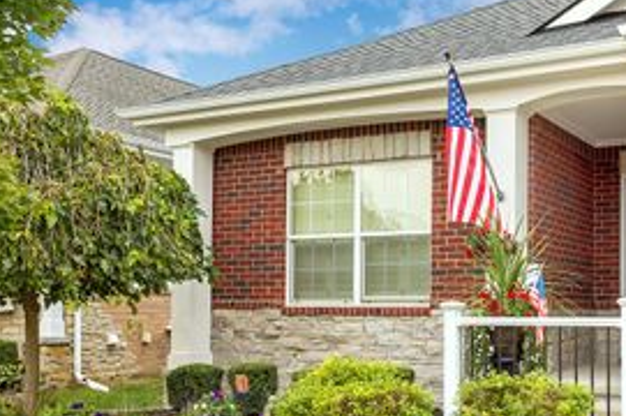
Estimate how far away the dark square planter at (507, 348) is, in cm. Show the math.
Endpoints: (510, 326), (510, 375)
True size ≈ 35.6 cm
Size in the image = 375 - 326 = 49 px
Focal length ≈ 830 px
Distance = focal length · true size / size in the image = 830 · 35.6 / 49 = 603.0 cm
